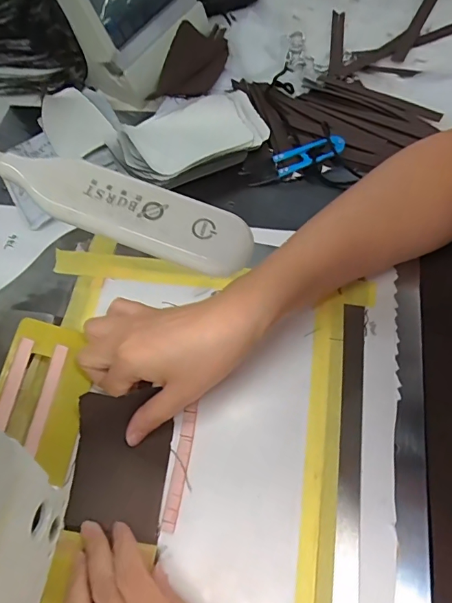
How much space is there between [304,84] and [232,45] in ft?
0.326

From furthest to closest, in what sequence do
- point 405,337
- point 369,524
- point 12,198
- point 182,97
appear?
point 182,97 → point 12,198 → point 405,337 → point 369,524

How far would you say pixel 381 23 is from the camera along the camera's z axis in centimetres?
53.7

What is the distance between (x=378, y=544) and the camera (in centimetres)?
28.9

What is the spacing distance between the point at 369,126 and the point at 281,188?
4.61 inches

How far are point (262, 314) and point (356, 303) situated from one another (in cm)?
10.9

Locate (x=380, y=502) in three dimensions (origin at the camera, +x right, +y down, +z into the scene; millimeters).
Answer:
(107, 138, 298)

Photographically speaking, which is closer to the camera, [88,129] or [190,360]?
[190,360]

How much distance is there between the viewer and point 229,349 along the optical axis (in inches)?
11.74

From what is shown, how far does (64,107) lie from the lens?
0.477 m

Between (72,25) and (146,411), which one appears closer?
(146,411)

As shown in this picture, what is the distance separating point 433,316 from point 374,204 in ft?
0.406

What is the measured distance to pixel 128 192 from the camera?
17.8 centimetres

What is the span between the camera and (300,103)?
0.465m

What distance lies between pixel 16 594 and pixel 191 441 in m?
0.149

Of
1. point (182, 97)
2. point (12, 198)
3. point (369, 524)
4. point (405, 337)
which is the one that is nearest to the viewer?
point (369, 524)

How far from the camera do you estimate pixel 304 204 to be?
1.363ft

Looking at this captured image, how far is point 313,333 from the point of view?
1.184ft

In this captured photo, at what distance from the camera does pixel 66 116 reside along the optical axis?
472mm

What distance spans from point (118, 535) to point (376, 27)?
60.3 cm

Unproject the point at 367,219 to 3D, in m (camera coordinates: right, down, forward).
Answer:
(0.100, -0.058, 0.306)

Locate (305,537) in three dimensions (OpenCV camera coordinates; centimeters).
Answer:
(5.4, 16.2, 29.6)

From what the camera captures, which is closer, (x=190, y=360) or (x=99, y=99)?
(x=190, y=360)
